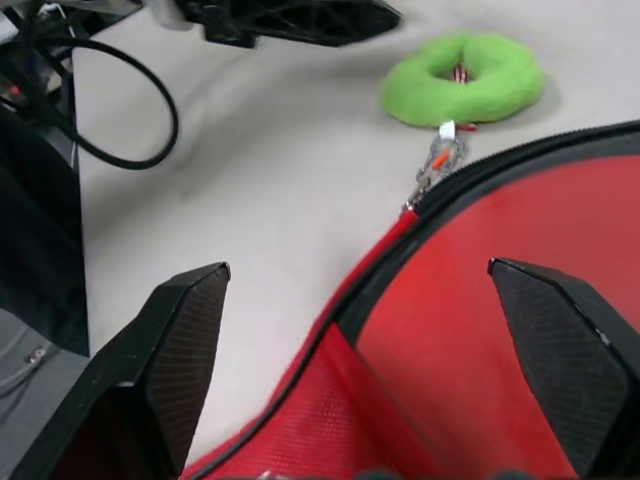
- So how far away from us is the spot at [531, 54] in this picture in inches?
- about 8.4 inches
- For my depth test, please say which of the spot at [374, 256] and the spot at [628, 399] is the farther object.
- the spot at [374, 256]
- Depth of the spot at [575, 110] from the viewer in inches?
- about 7.2 inches
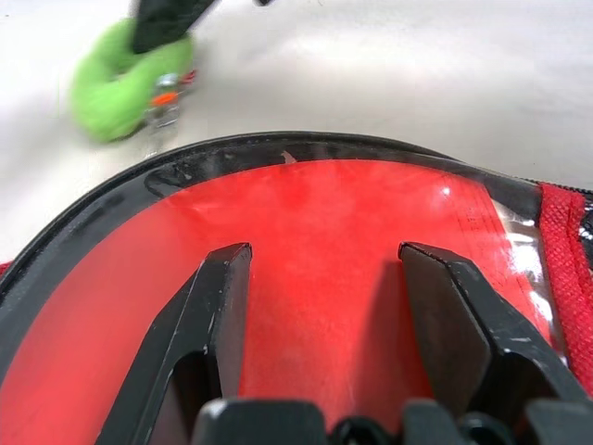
- So how far away from us is the spot at [493, 57] in this picture in inches?
- about 7.5 inches
- For my depth test, please say which of the spot at [290, 326] and the spot at [318, 139] is the farther object.
- the spot at [318, 139]
- Depth of the spot at [377, 406] from the viewer in inches?
- about 3.4 inches
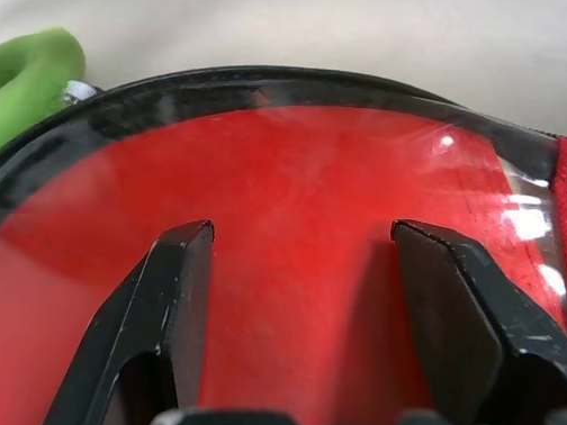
- So how far away from us is the spot at [550, 265] in this picture in inches?
- about 4.0 inches
- For my depth test, please say which of the spot at [214, 310] and the spot at [144, 155] is the farther object.
- the spot at [144, 155]
- Depth of the spot at [306, 408] from the viewer in inches?
- about 3.5 inches
